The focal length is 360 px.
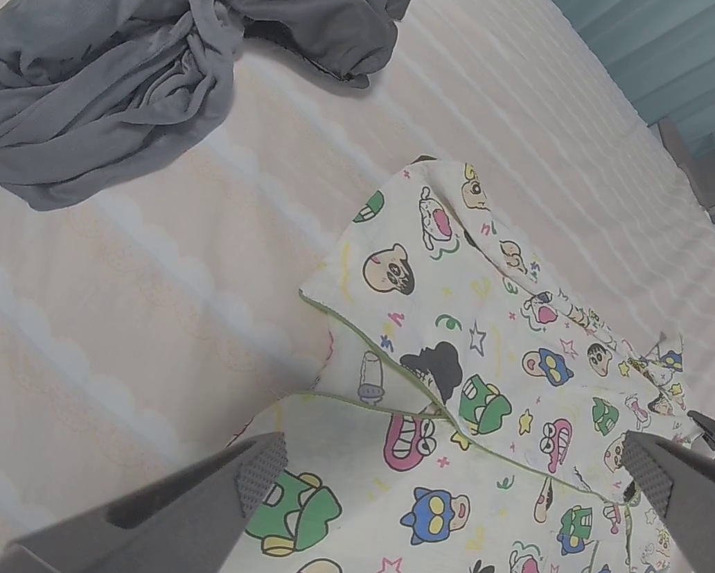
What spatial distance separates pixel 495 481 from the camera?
0.808 feet

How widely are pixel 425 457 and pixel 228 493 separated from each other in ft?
0.559

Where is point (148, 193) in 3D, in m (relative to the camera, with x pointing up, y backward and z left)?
(0.052, -0.205, 0.127)

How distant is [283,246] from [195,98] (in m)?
0.110

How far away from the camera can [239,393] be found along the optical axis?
0.200 meters

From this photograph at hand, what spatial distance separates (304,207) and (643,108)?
165.7 centimetres

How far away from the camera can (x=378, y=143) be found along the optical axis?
0.294m

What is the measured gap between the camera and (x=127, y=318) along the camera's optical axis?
0.608 ft

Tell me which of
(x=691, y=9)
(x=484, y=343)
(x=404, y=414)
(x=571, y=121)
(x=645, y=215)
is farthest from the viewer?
(x=691, y=9)

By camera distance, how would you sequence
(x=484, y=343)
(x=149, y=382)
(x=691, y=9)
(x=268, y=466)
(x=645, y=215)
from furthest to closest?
(x=691, y=9) > (x=645, y=215) > (x=484, y=343) > (x=149, y=382) > (x=268, y=466)

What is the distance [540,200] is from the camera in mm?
389

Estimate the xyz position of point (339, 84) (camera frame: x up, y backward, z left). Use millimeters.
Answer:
(173, -291, 23)

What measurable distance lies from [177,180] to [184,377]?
0.116m

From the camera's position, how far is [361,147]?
0.933ft

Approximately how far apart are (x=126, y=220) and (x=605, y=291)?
20.17 inches

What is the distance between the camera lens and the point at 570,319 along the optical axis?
34.0cm

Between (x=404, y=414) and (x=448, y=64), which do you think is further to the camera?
(x=448, y=64)

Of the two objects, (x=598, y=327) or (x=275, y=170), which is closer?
(x=275, y=170)

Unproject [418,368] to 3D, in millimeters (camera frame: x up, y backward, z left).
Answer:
(-53, -231, -38)

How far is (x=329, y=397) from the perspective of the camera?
0.201 meters

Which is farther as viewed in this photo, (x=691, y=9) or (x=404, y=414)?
(x=691, y=9)

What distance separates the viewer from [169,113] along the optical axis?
199 millimetres

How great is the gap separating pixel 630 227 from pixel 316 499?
0.654 m
